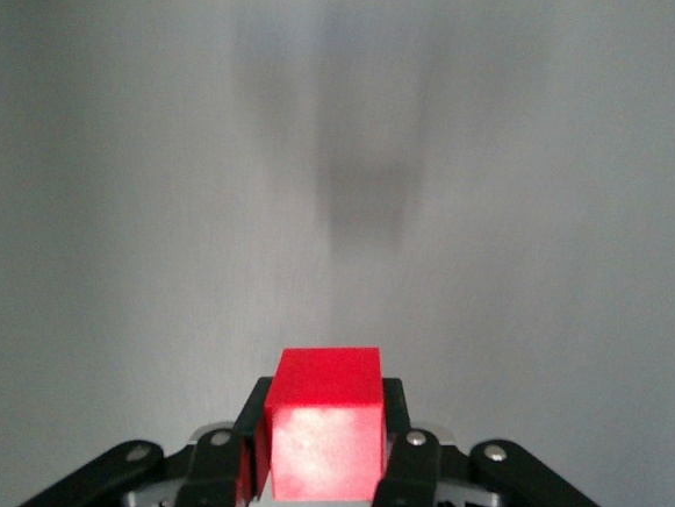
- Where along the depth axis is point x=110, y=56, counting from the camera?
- 0.206 meters
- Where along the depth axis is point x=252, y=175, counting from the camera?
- 0.224 meters
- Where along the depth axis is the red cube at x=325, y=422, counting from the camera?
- 0.127 meters
